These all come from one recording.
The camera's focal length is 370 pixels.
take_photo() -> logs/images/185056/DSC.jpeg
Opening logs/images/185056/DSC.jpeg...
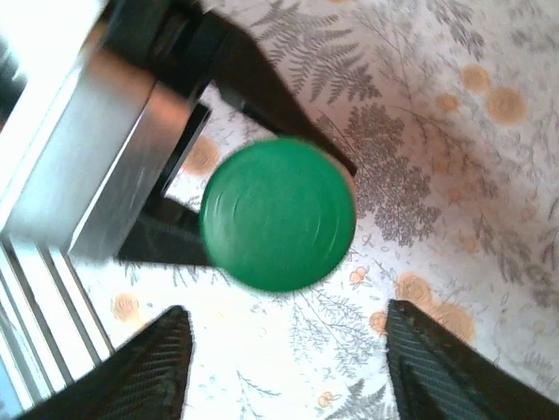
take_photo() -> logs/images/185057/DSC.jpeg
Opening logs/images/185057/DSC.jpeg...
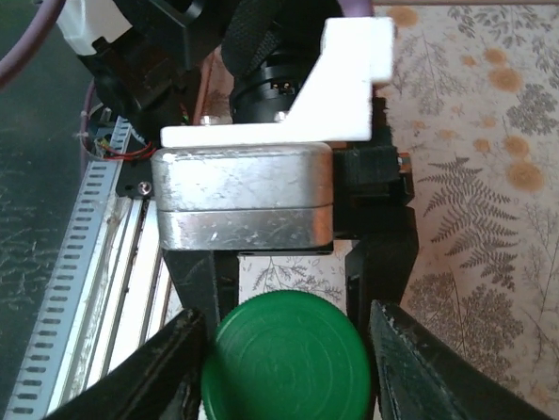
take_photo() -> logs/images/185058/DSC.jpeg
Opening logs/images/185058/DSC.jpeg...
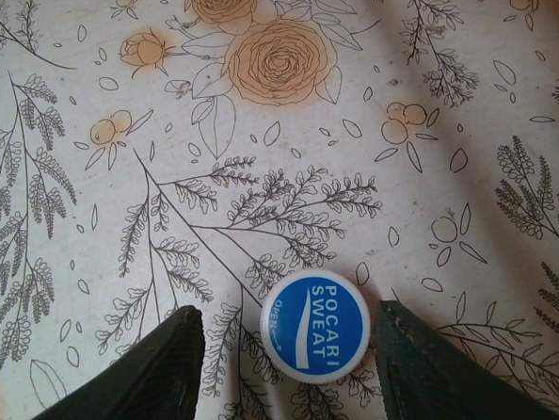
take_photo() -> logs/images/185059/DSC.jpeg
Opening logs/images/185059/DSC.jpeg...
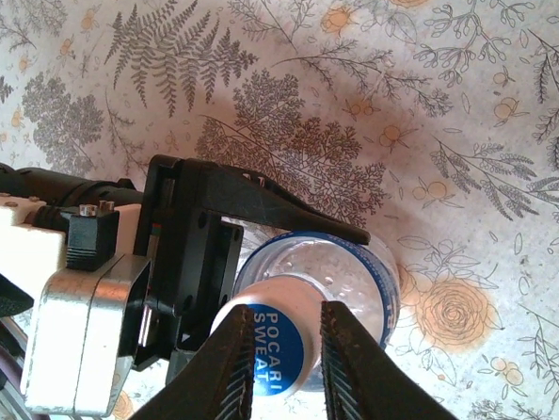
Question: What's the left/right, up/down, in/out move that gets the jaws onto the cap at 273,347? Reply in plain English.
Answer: Go 0.2 inches left, 0.3 inches down and 0.1 inches back.

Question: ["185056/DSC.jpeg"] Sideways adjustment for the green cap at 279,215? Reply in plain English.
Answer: That's 0.1 inches left.

